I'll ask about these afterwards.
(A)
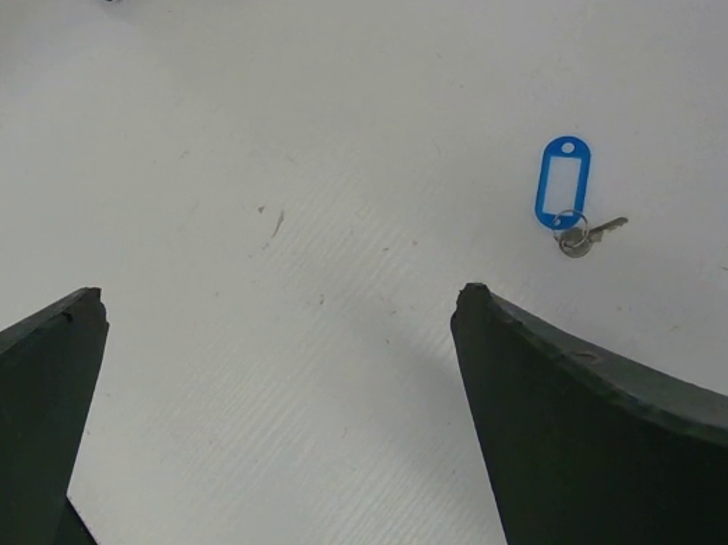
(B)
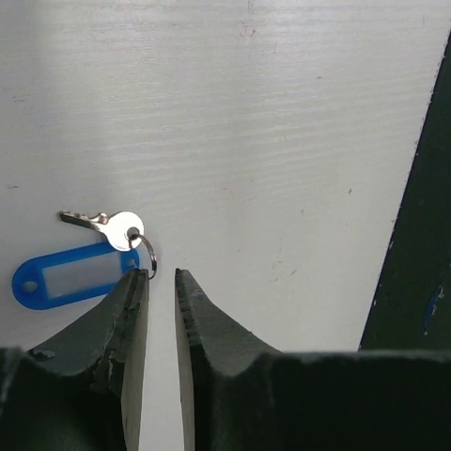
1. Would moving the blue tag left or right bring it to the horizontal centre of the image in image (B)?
right
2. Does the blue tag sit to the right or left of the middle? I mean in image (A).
right
